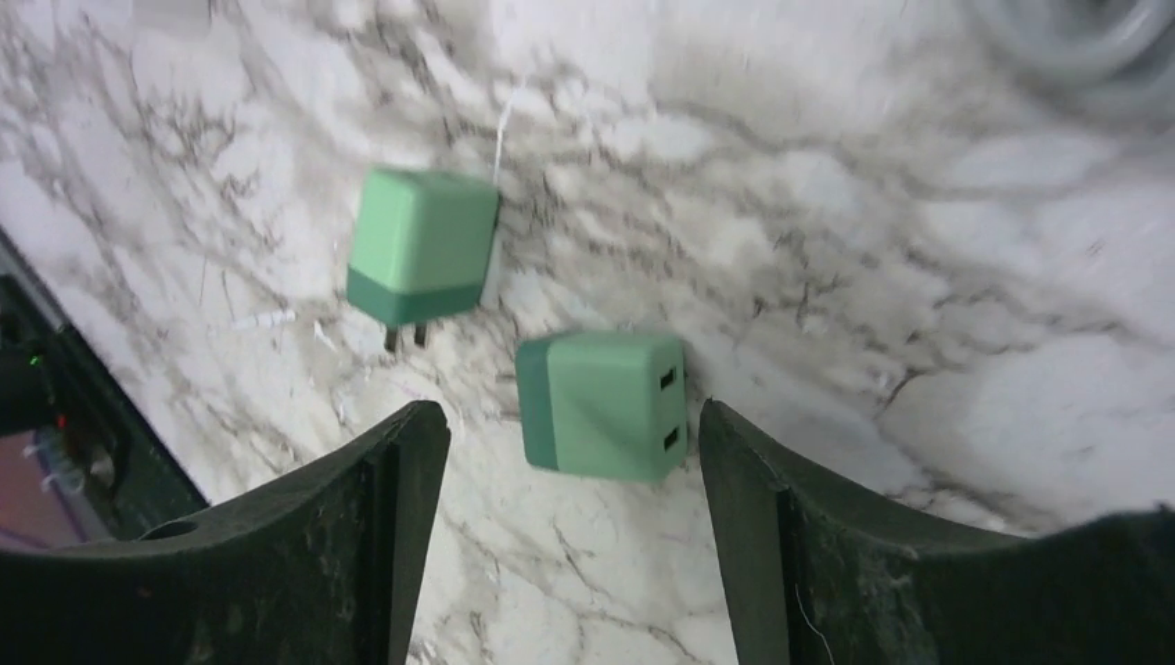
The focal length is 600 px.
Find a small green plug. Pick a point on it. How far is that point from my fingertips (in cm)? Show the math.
Where the fingertips would meet: at (569, 412), depth ≈ 14.9 cm
Small green plug: at (602, 380), depth ≈ 16.7 cm
Forward = object depth - fingertip depth = 16.7 - 14.9 = 1.8 cm
Right of the fingertips ≈ 0.8 cm
Down from the fingertips ≈ -0.7 cm
Total distance = √(forward² + right² + down²) = √(1.8² + 0.8² + (-0.7)²) = 2.1 cm
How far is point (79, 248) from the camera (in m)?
0.39
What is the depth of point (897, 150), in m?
0.14
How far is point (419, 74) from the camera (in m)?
0.21
